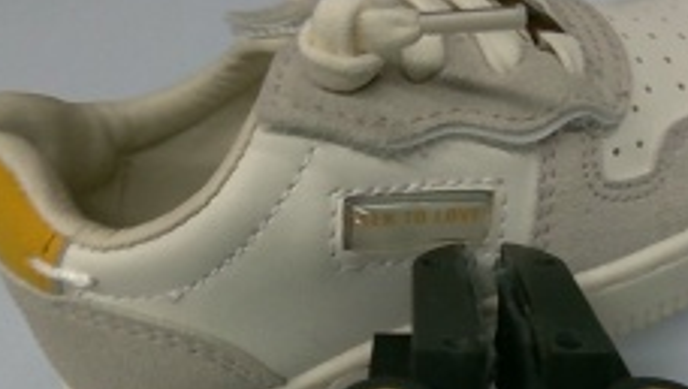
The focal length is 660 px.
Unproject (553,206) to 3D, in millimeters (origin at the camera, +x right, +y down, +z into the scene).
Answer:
(32, 2, 97)

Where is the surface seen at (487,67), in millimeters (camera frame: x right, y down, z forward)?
(21, -19, 97)

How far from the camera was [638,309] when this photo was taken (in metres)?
0.106

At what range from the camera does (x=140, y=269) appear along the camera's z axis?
95 mm

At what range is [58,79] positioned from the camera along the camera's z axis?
0.243 metres

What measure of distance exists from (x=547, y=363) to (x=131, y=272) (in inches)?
2.29

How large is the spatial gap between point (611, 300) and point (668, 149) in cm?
2.6

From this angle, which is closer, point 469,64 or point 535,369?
point 535,369

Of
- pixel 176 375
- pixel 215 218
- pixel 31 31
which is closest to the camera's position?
pixel 215 218

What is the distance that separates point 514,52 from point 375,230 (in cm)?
3.4

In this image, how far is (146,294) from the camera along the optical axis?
0.327ft

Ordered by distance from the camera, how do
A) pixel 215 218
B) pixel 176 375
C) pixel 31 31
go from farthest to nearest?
pixel 31 31 > pixel 176 375 > pixel 215 218

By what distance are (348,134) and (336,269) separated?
2.0cm

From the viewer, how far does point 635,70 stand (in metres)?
0.108

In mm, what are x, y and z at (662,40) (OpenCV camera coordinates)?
(58, -28, 116)

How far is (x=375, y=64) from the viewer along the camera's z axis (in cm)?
9.7

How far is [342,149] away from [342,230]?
1.2cm

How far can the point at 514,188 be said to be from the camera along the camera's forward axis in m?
0.096

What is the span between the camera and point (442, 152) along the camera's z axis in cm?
9.5

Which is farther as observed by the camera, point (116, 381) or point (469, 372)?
point (116, 381)

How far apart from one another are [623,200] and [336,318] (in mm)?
48

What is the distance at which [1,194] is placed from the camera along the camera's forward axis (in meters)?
0.102

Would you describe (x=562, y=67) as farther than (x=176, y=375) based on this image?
No
